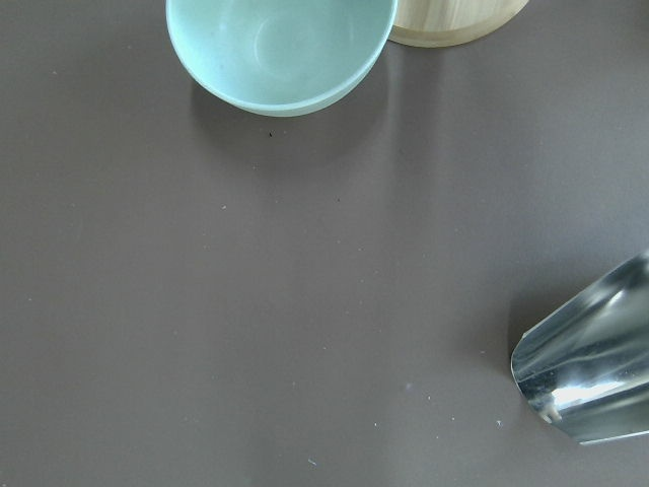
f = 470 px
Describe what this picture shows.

Seen from above, a speckled grey-brown surface is mostly bare, with a mint-green bowl at the top beside a partly visible round wooden object, and a shiny curved metal object at the lower right.

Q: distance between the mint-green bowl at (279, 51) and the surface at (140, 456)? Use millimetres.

287

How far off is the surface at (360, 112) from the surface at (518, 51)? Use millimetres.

109

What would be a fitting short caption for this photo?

A pale bowl, a round wooden item and a shiny curved metal piece sit around the edges of a dark surface.

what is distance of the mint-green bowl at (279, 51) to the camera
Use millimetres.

318

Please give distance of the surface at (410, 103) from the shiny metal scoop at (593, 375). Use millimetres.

199

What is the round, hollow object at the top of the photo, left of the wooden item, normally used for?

It is a bowl, normally used for holding or serving food.

